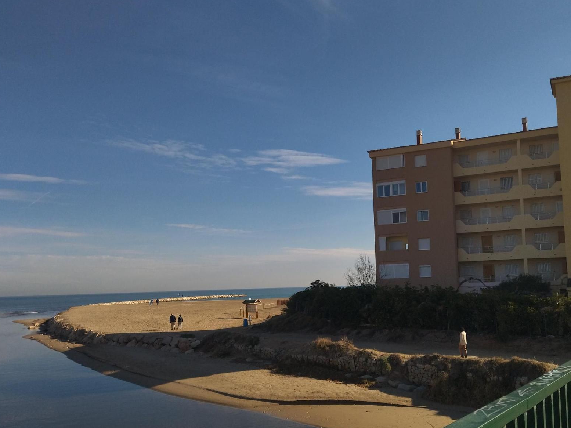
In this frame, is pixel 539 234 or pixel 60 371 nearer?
pixel 60 371

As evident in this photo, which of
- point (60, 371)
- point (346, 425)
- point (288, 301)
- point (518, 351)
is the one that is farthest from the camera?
point (288, 301)

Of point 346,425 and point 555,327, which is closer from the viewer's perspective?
point 346,425

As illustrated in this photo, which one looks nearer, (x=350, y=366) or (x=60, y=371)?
(x=350, y=366)

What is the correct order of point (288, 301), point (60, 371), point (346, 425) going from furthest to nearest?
point (288, 301) → point (60, 371) → point (346, 425)

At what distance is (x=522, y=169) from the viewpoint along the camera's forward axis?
3838 cm

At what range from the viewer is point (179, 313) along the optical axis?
65132mm

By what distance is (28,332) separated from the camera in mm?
57588

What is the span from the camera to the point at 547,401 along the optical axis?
2.49 metres

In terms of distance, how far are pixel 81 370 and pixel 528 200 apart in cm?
3517

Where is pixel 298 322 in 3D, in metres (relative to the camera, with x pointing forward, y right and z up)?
(32.45, 0.89, -7.35)

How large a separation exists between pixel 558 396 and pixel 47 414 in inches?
865

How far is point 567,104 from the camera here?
115 ft

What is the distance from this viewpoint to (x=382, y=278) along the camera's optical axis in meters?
41.4

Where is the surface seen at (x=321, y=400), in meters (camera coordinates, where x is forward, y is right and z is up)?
(18.50, 1.43, -7.30)

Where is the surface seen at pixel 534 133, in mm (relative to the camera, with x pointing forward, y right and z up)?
(38023, 19990, 6433)

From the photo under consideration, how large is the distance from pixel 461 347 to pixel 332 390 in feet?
18.2

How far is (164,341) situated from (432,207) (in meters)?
23.8

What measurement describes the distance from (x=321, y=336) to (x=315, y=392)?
9793mm

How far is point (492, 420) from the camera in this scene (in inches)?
72.5

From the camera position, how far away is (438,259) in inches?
1556

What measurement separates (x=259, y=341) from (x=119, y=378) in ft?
26.1

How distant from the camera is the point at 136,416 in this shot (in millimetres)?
18871
